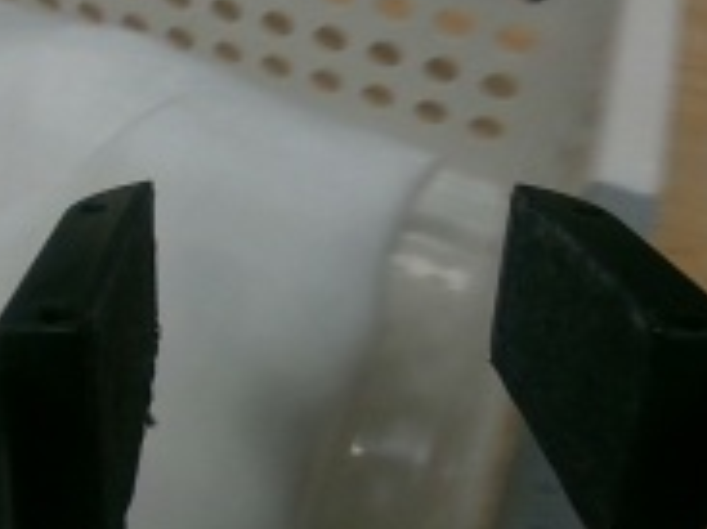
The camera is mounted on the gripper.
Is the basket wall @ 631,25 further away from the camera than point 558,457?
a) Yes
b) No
a
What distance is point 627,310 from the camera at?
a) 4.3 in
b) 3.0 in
b
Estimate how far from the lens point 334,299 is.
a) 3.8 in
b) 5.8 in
b
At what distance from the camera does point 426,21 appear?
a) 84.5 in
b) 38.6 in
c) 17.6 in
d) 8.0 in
d
